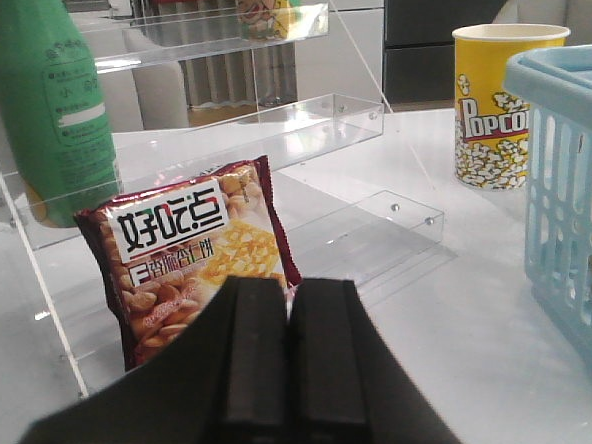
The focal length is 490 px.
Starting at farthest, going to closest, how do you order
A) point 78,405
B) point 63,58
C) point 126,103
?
1. point 126,103
2. point 63,58
3. point 78,405

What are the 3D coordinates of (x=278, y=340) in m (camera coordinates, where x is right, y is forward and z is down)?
(-0.003, 0.091, 0.022)

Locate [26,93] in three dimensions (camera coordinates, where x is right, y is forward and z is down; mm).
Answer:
(-168, 303, -80)

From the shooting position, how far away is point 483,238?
498 mm

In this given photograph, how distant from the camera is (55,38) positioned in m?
0.302

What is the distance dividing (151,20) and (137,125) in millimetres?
1257

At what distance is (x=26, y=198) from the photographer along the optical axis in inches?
13.74

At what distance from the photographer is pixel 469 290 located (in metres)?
0.425

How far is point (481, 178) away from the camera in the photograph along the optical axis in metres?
0.591

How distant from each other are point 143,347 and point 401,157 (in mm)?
496

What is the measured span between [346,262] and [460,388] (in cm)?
17.1

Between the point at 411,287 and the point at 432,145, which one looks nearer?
the point at 411,287

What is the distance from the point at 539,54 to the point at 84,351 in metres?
0.414

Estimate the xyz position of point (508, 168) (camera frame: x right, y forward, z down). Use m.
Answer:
(0.247, 0.575, -0.063)

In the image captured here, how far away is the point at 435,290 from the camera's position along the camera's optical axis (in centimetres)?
42.8

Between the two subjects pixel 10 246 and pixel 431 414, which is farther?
pixel 10 246

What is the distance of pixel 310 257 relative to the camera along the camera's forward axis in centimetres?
48.5

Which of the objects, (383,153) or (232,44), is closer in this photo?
(232,44)

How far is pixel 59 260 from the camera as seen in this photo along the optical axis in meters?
0.511

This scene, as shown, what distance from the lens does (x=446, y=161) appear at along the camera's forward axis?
0.687 metres

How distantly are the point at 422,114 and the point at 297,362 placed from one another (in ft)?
2.851

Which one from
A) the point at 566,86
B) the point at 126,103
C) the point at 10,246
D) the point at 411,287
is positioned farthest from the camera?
the point at 126,103

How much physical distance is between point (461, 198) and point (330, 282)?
19.95 inches
